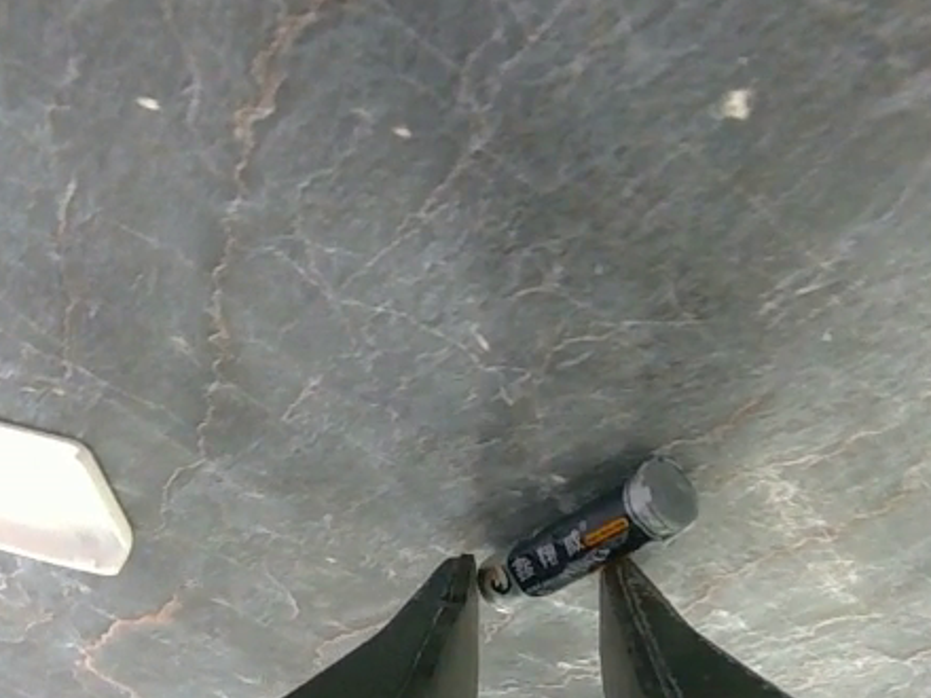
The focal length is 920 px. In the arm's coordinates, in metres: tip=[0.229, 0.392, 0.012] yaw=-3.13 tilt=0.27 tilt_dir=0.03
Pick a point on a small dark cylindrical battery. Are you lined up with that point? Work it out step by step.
Small dark cylindrical battery: pixel (642, 512)
Where the gripper would land: (539, 577)
Gap right in the image ≈ 0.015 m
Gap up in the image ≈ 0.028 m
Image right, in the arm's axes = (cos(yaw), sin(yaw)) = (cos(-3.13), sin(-3.13)) = (-1.000, -0.012)
Image up, in the arm's axes = (-sin(yaw), cos(yaw)) = (0.012, -1.000)
Move = gap right × image right + gap up × image up = 0.015 × (-1.000, -0.012) + 0.028 × (0.012, -1.000) = (-0.015, -0.028) m
Target = tip + move = (0.229, 0.392) + (-0.015, -0.028) = (0.214, 0.364) m
Length of the move = √((-0.015)² + (-0.028)²) = 0.032 m
Lined up (within 0.02 m)? 0.032 ≥ 0.02, so no
